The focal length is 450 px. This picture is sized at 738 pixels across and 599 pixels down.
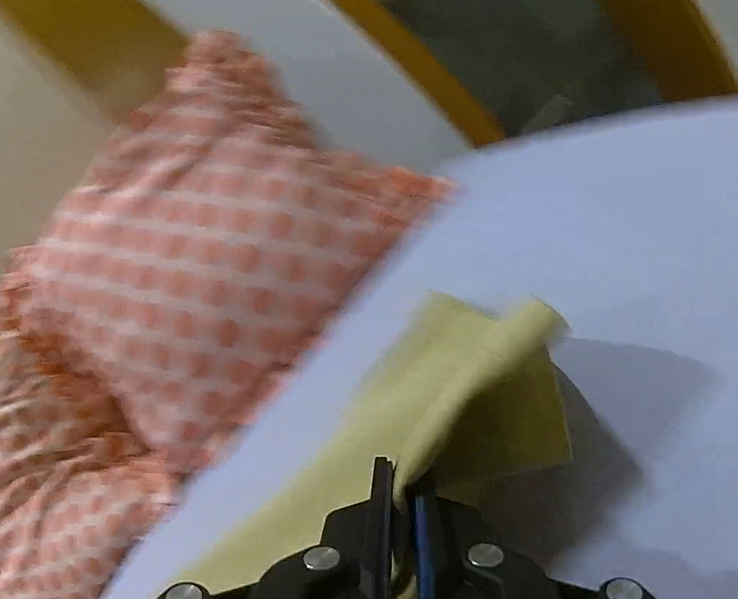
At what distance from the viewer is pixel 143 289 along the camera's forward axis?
418mm

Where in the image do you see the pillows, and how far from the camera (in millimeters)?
(172, 293), 414 millimeters

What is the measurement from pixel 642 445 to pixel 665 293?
65 millimetres

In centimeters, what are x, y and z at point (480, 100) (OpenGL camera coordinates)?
(25.3, 48.2, -97.1)

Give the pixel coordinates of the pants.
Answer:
(476, 387)

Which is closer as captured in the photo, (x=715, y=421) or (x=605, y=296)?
(x=715, y=421)

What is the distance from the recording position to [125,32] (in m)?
0.52

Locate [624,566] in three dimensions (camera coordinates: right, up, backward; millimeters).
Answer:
(65, -66, -85)

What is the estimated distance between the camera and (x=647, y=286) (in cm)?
15.2

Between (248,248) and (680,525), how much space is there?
0.40m

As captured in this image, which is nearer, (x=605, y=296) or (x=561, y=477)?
(x=561, y=477)

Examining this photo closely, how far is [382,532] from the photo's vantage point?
86mm

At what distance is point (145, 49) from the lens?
0.54 m

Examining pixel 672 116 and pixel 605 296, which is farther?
pixel 672 116

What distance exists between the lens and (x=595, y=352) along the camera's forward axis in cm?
15.0

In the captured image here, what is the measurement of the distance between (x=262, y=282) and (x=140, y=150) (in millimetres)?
239

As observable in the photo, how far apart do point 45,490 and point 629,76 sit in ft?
5.49

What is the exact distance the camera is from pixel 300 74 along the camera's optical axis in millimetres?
602

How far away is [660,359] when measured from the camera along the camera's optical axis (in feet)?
0.41
